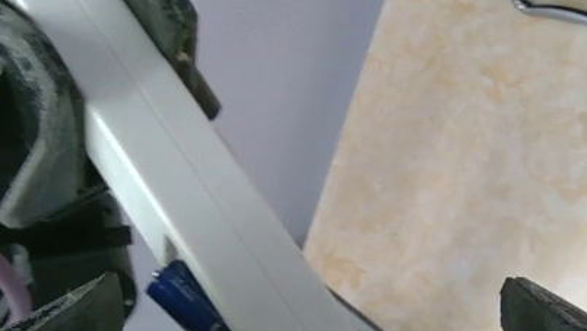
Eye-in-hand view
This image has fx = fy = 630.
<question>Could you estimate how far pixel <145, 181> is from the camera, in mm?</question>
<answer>121</answer>
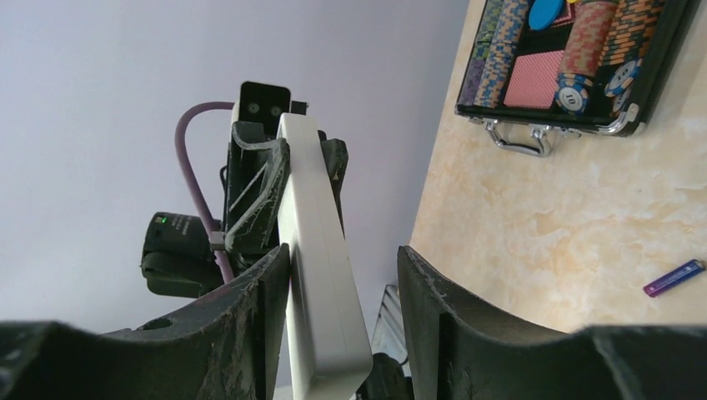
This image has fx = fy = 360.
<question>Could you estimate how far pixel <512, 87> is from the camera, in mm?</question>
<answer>477</answer>
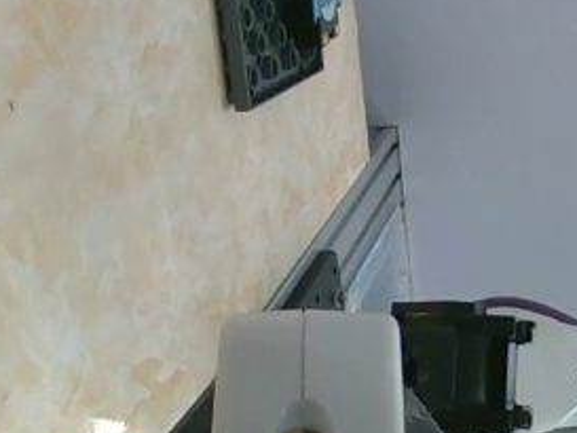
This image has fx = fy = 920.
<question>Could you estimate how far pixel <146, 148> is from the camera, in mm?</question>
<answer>426</answer>
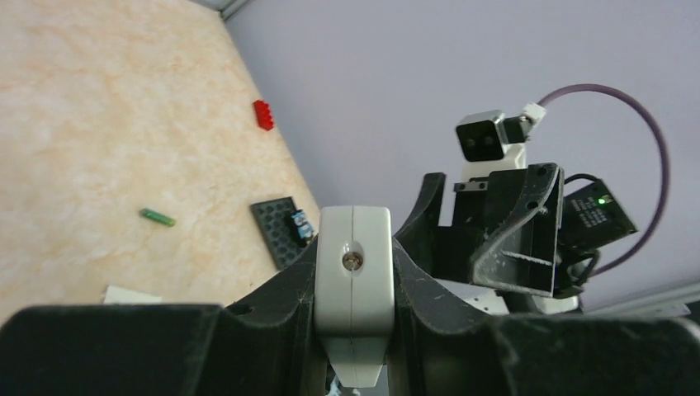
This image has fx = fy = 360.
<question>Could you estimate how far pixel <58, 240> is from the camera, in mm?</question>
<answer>353</answer>
